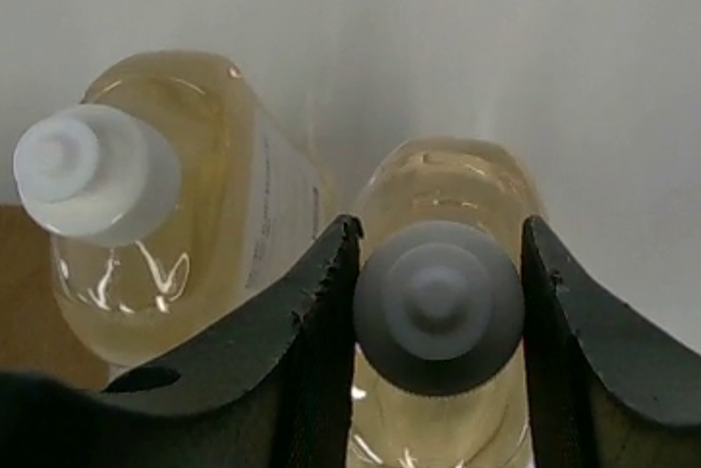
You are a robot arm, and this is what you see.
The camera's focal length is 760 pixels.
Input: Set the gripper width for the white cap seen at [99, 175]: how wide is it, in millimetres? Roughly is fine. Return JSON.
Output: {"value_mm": 35}
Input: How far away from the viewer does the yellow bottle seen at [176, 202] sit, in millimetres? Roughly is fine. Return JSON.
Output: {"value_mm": 181}
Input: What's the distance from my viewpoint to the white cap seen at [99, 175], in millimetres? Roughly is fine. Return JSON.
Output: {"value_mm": 158}
